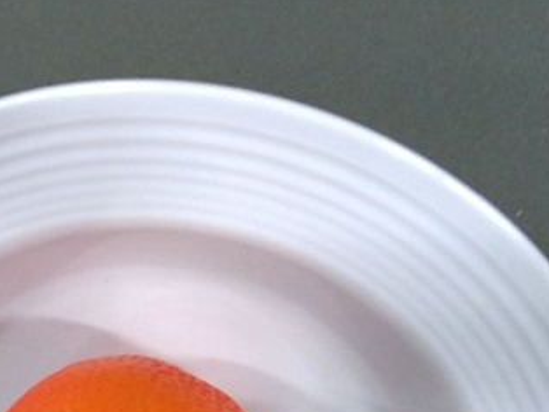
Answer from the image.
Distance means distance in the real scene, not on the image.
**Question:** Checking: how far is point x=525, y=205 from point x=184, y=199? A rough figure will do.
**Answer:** That's roughly 8 centimeters.

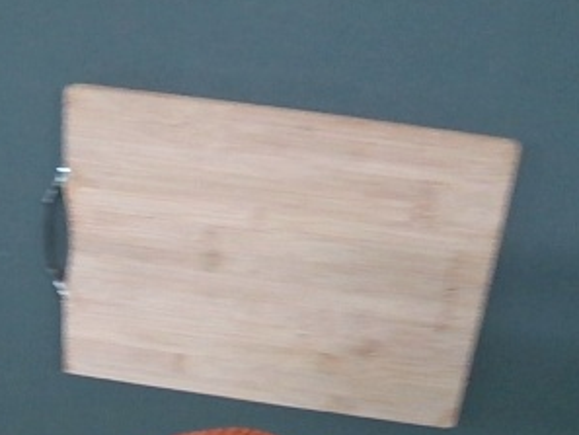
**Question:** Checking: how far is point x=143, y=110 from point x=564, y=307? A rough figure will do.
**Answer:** That's roughly 36 centimeters.

